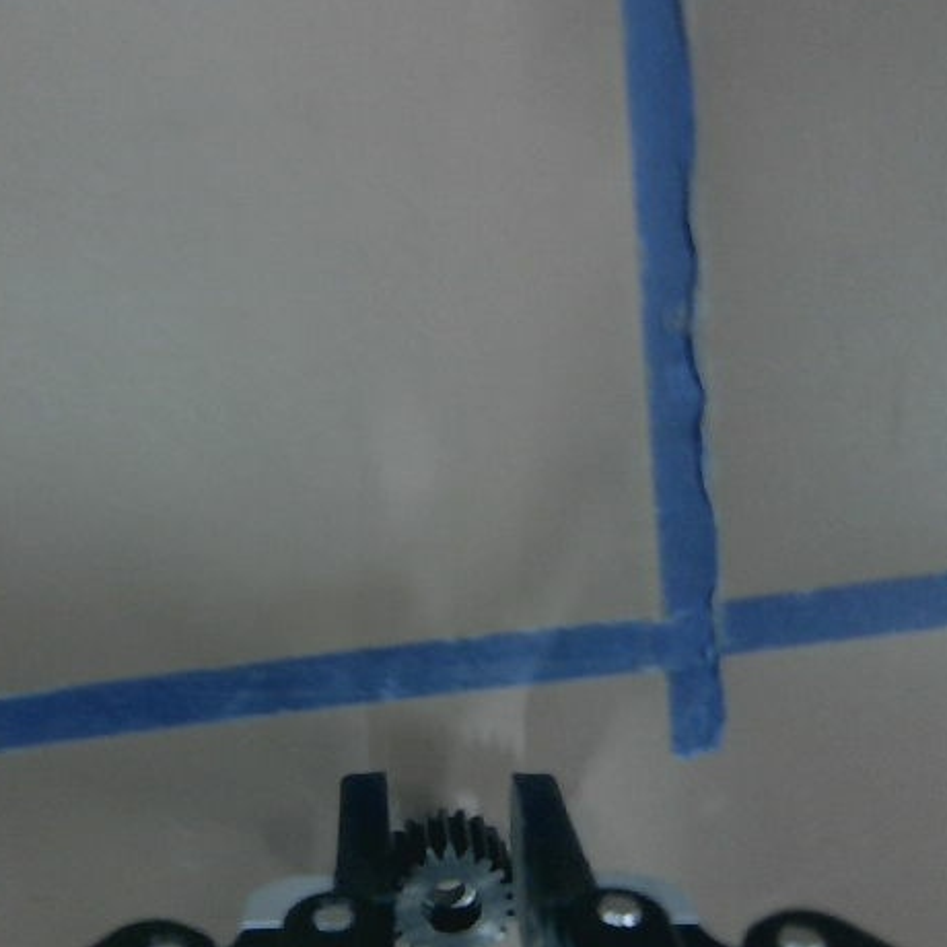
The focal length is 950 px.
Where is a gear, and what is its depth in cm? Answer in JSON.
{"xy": [453, 900], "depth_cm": 12.3}
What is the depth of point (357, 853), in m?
0.13
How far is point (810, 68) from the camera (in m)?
0.14
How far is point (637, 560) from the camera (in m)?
0.16
